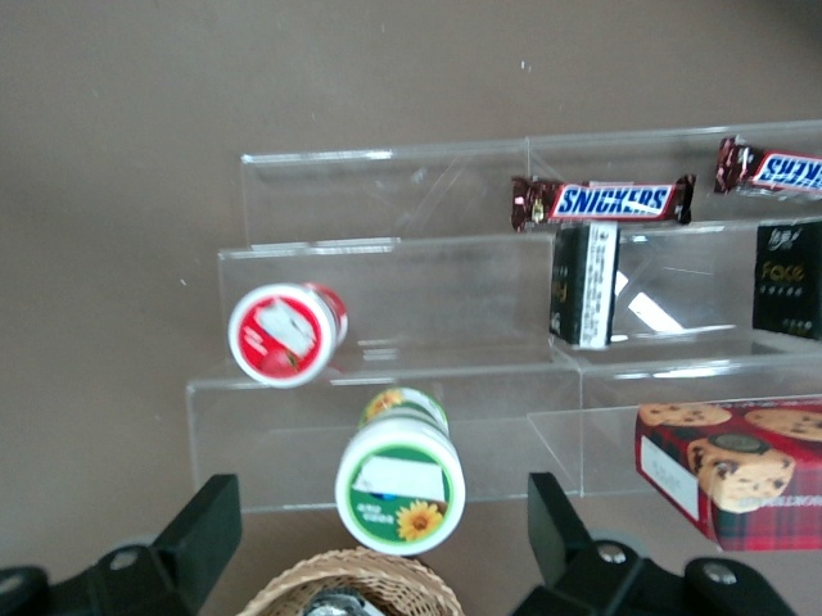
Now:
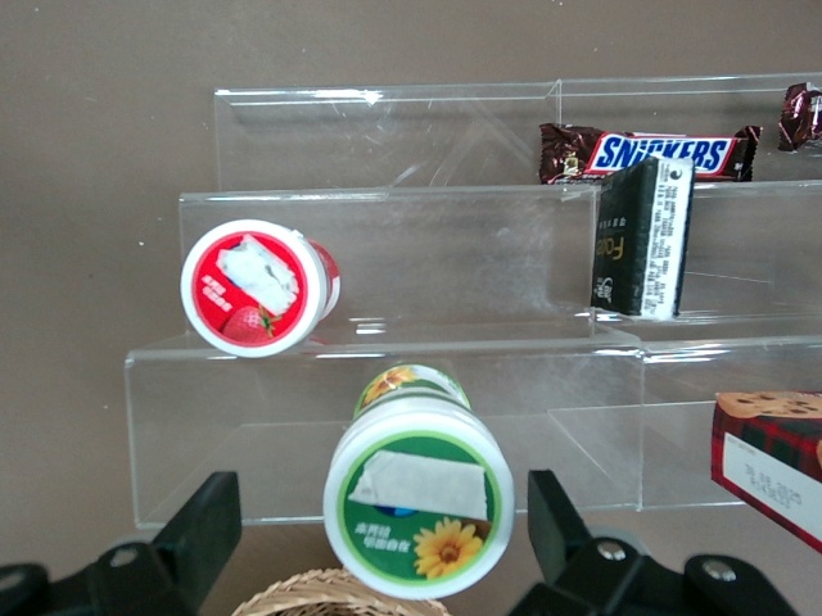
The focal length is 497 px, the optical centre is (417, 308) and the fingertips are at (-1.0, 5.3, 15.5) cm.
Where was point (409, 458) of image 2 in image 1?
[392, 461]
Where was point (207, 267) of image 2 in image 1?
[248, 322]
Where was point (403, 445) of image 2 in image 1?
[388, 453]
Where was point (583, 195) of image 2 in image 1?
[542, 243]
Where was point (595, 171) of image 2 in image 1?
[557, 216]
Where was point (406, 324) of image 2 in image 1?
[401, 349]
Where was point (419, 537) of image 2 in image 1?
[399, 513]
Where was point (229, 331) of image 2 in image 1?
[265, 369]
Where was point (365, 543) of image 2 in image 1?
[364, 517]
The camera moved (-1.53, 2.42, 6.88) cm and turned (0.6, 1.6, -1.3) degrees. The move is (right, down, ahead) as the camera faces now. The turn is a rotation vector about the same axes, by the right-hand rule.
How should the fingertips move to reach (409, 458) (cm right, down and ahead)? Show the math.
Same point in image 1: (392, 461)
Lens distortion: small
Corrected for the turn = (392, 461) rotated by (-0.6, -1.6, 1.3) degrees = (374, 466)
Disparity in x = 374 - 409 = -35 px
Pixels from centre = 374 - 417 = -43 px
Depth = (focal length * move right - pixels from centre * move ahead) / disparity = (497 * (-1.53) - (-43) * 6.88) / (-35) = (-760.41 - (-295.84)) / (-35) = -464.57 / (-35) = 13.3 cm
Right of the camera = (x - centre x) * depth / focal length = (409 - 417) * 13.3 / 497 = -0.2 cm
Down from the camera = (y - centre y) * depth / focal length = (458 - 308) * 13.3 / 497 = 4.0 cm
From the fingertips = (right, down, depth) - fingertips = (-0.2, 4.0, 13.3) - (-1.0, 5.3, 15.5) = (0.8, -1.3, -2.2) cm
Between the fingers? maybe
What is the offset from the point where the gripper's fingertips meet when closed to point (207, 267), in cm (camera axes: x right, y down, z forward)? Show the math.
Same point in image 1: (248, 322)
Lens distortion: small
Corrected for the turn = (248, 322) rotated by (-0.6, -1.6, 1.3) degrees = (232, 323)
Disparity in y = 323 - 267 = 56 px
Pixels from centre = 323 - 308 = 15 px
Depth = (focal length * move down - pixels from centre * move ahead) / disparity = (497 * 2.42 - 15 * 6.88) / 56 = (1202.74 - 103.2) / 56 = 1099.54 / 56 = 19.6 cm
Right of the camera = (x - centre x) * depth / focal length = (207 - 417) * 19.6 / 497 = -8.3 cm
Down from the camera = (y - centre y) * depth / focal length = (267 - 308) * 19.6 / 497 = -1.6 cm
From the fingertips = (right, down, depth) - fingertips = (-8.3, -1.6, 19.6) - (-1.0, 5.3, 15.5) = (-7.3, -6.9, 4.1) cm
Between the fingers? no
